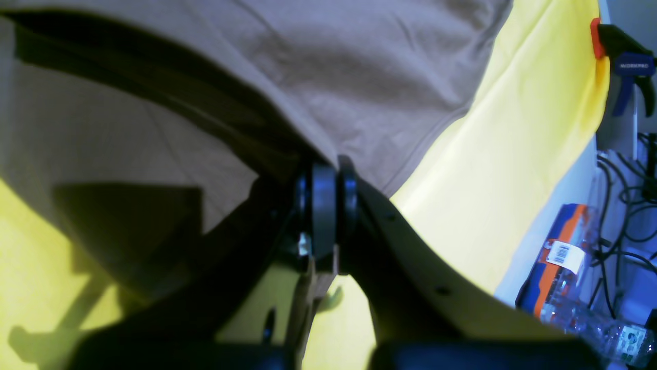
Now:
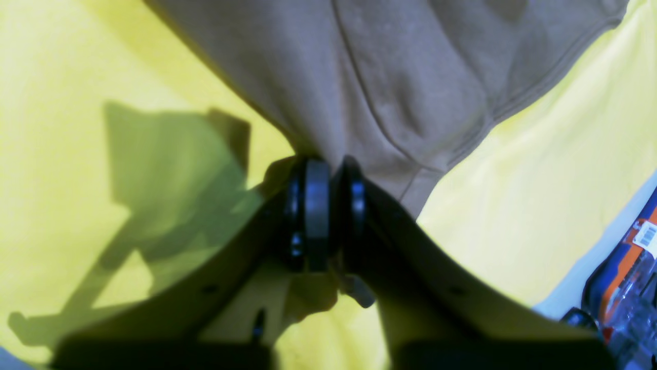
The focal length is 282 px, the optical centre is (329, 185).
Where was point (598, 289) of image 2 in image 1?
[527, 307]
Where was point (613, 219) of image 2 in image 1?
[521, 246]
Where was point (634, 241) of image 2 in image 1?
[548, 260]
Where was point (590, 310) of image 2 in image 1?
hidden
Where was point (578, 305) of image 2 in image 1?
hidden
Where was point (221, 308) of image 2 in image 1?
on the gripper
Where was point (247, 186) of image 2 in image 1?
hidden
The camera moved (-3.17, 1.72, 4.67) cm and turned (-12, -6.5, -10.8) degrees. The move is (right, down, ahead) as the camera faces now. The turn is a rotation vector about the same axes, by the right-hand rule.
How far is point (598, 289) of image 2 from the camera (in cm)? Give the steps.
In image 1: (527, 307)
Lens distortion: small
Without the rotation = (527, 307) rotated by (12, 6.5, 10.8) degrees = (538, 286)
Shift in x = 538 − 598 = -60 px
Pixels from centre = 538 − 329 = 209 px
Depth = (focal length × move right − pixels from centre × move ahead) ÷ shift = (282 × (-3.17) − 209 × 4.67) ÷ (-60) = (-893.94 − 976.03) ÷ (-60) = -1869.97 ÷ (-60) = 31.2 cm
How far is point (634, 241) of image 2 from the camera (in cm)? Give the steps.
In image 1: (548, 260)
Lens distortion: too large to triangulate
Depth by eye ≈ 33.4 cm
